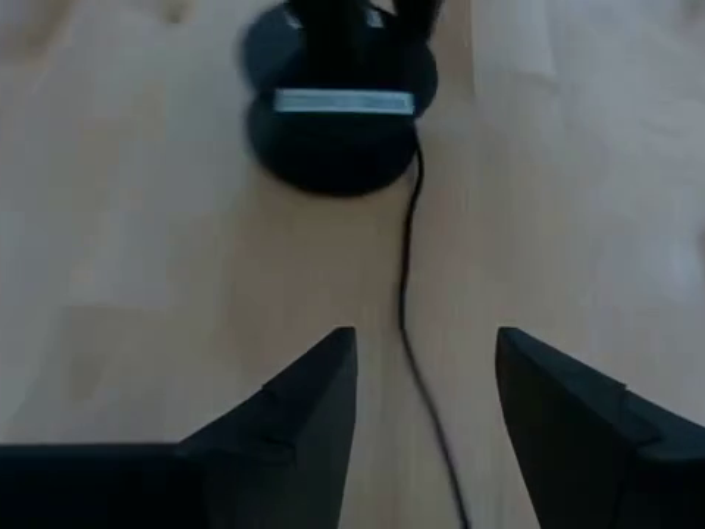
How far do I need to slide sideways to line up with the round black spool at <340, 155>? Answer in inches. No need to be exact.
1 in to the left
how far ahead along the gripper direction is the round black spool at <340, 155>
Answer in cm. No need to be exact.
about 7 cm
